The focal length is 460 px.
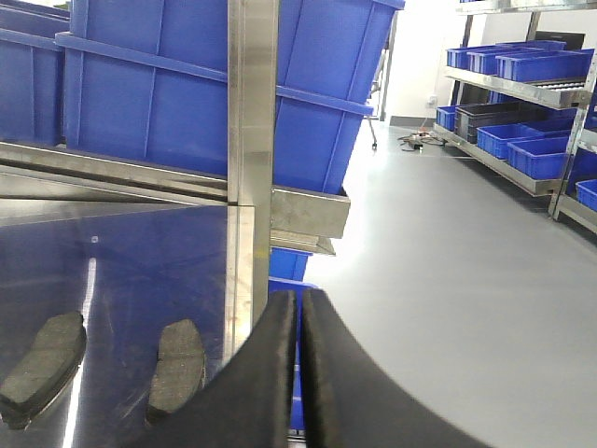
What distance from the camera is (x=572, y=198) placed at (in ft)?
8.970

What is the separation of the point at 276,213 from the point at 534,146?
2.847m

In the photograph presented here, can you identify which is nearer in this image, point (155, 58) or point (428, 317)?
point (155, 58)

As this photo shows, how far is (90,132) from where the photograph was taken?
2.316 ft

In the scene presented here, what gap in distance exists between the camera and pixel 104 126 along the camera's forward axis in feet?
2.311

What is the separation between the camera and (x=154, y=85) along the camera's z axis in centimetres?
68.4

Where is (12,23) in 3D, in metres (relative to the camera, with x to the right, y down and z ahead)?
(-0.432, -0.283, 0.703)

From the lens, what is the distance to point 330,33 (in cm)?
67.8

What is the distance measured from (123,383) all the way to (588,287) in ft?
7.694

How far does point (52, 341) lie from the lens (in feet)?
1.155

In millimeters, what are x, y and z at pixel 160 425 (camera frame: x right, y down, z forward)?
(-19, 30, 65)

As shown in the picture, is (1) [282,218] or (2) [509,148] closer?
(1) [282,218]

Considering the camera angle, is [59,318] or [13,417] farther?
[59,318]

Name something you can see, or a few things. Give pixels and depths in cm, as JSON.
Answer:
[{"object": "grey floor", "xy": [448, 281], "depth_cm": 213.5}, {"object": "upright steel post", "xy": [253, 140], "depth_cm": 63.4}]

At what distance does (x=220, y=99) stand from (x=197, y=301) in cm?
36.5

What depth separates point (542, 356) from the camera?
5.495 ft

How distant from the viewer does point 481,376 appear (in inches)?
61.55

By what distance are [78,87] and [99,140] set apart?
0.081 meters
